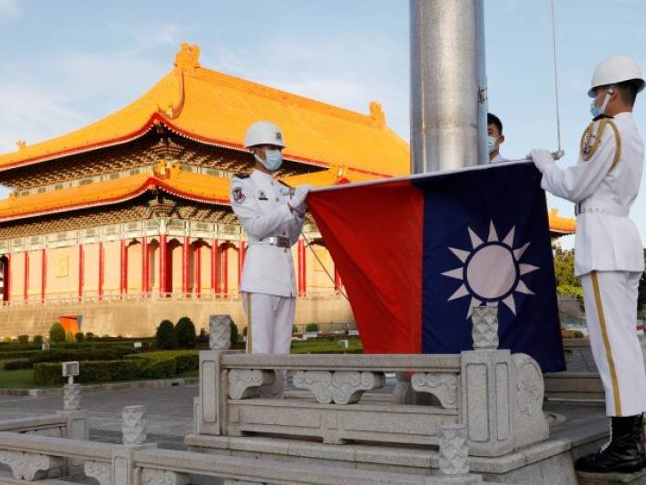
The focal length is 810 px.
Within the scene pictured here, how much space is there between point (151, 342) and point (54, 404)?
1437 centimetres

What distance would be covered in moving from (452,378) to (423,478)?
791mm

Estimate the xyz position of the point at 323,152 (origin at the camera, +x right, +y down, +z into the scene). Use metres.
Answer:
(0.02, -4.22, 37.80)

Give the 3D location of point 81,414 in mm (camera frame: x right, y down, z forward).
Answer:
(-1919, 1365, 6430)

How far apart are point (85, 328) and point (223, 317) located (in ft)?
98.8

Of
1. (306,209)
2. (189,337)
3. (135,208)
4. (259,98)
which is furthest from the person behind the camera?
(259,98)

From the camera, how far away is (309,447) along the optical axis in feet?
15.4

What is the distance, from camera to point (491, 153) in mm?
6904

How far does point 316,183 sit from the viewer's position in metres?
32.6

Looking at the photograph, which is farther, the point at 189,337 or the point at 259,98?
the point at 259,98

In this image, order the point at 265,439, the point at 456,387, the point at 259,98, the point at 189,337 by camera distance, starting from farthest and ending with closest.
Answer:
the point at 259,98, the point at 189,337, the point at 265,439, the point at 456,387

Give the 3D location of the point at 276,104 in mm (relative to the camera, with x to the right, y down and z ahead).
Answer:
(-2350, -6915, 40696)

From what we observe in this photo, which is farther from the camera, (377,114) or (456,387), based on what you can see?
(377,114)

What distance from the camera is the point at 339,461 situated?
455 cm

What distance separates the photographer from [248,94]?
39.5 m

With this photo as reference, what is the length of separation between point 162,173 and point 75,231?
768cm

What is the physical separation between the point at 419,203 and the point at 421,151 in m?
0.60

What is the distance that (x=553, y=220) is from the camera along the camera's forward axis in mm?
44996

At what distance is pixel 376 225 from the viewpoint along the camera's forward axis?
582 centimetres

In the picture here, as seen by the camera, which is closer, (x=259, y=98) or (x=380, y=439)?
(x=380, y=439)

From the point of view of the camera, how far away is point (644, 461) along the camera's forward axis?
15.1 feet

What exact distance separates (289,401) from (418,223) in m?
1.55

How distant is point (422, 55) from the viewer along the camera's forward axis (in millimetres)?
6085
